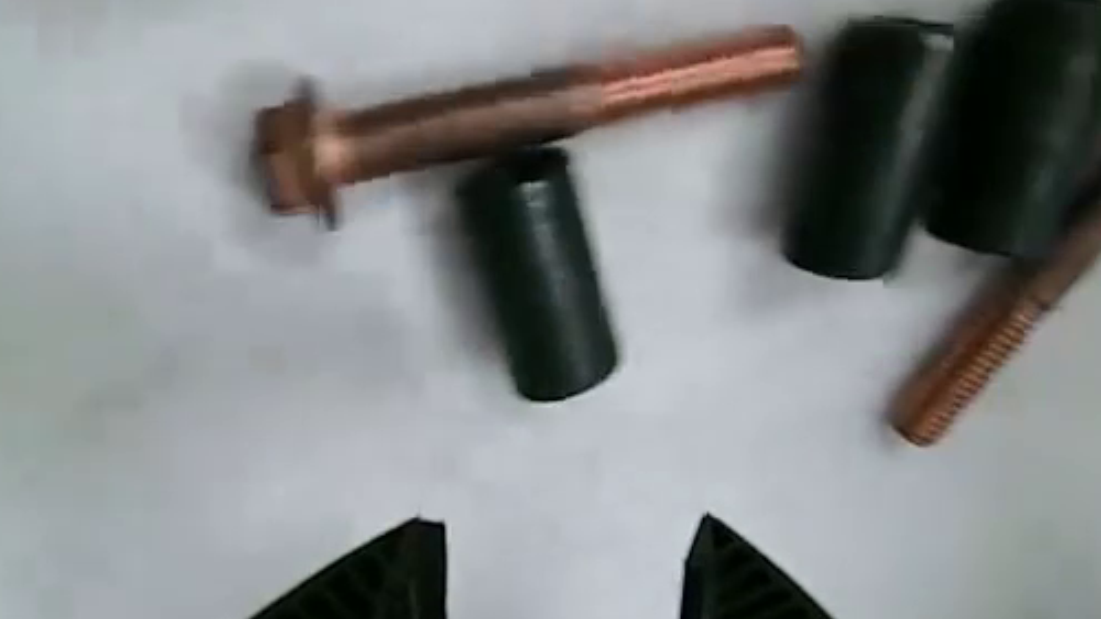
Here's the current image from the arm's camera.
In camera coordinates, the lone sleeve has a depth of 0.143 m.
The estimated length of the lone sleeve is 0.037 m.
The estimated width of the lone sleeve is 0.017 m.
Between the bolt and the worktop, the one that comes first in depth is the bolt.
